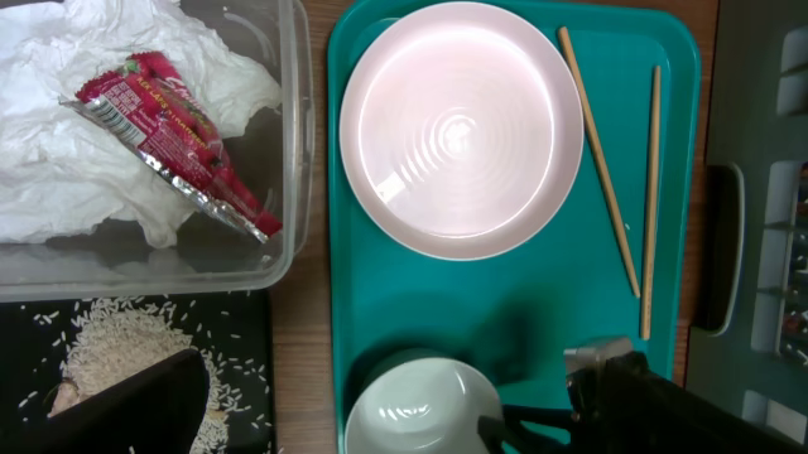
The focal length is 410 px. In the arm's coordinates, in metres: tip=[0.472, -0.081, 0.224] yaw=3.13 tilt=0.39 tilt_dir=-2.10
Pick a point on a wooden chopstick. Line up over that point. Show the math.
Wooden chopstick: at (596, 146)
Going straight down, the gripper lands at: (344, 238)
Offset right in the picture ≈ 0.207 m
Offset up in the picture ≈ 0.073 m
Picture right, in the arm's axes = (cos(yaw), sin(yaw)) = (cos(3.13), sin(3.13)) = (-1.000, 0.012)
Picture up, in the arm's axes = (-sin(yaw), cos(yaw)) = (-0.012, -1.000)
Move = offset right * picture right + offset up * picture up = 0.207 * (-1.000, 0.012) + 0.073 * (-0.012, -1.000) = (-0.208, -0.071) m
Goal = tip + move = (0.472, -0.081) + (-0.208, -0.071) = (0.264, -0.152) m
Length of the move = sqrt((-0.208)^2 + (-0.071)^2) = 0.220 m
Lined up already (within 0.02 m)? 0.220 >= 0.02, so no
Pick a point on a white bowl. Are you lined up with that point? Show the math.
White bowl: at (461, 120)
Going straight down, the gripper lands at: (344, 238)
Offset right in the picture ≈ 0.089 m
Offset up in the picture ≈ 0.090 m
Picture right, in the arm's axes = (cos(yaw), sin(yaw)) = (cos(3.13), sin(3.13)) = (-1.000, 0.012)
Picture up, in the arm's axes = (-sin(yaw), cos(yaw)) = (-0.012, -1.000)
Move = offset right * picture right + offset up * picture up = 0.089 * (-1.000, 0.012) + 0.090 * (-0.012, -1.000) = (-0.090, -0.089) m
Goal = tip + move = (0.472, -0.081) + (-0.090, -0.089) = (0.382, -0.170) m
Length of the move = sqrt((-0.090)^2 + (-0.089)^2) = 0.127 m
Lined up (within 0.02 m)? 0.127 >= 0.02, so no
